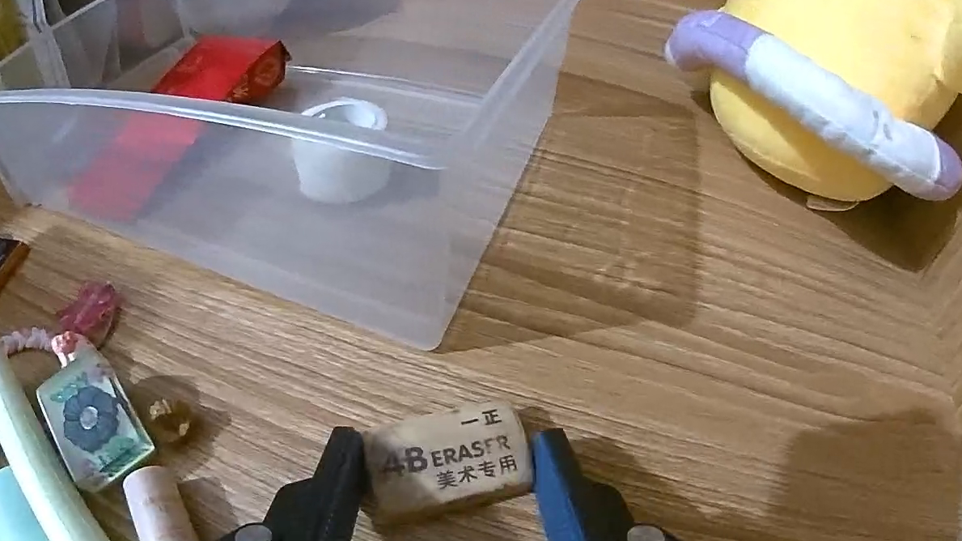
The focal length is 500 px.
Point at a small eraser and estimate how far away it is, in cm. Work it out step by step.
Position in the image: (451, 460)
Opposite edges: (434, 413), (456, 508)
Span in pixels = √((456 − 434)² + (508 − 413)²) = 98 px
True span ≈ 2.4 cm
Depth = focal length × true span ÷ span in pixels = 500 × 2.4 ÷ 98 = 12.2 cm
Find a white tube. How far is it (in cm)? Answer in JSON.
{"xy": [50, 492], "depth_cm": 9.7}
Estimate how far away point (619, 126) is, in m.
0.231
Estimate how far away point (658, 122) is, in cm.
23.7
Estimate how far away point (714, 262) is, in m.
0.175
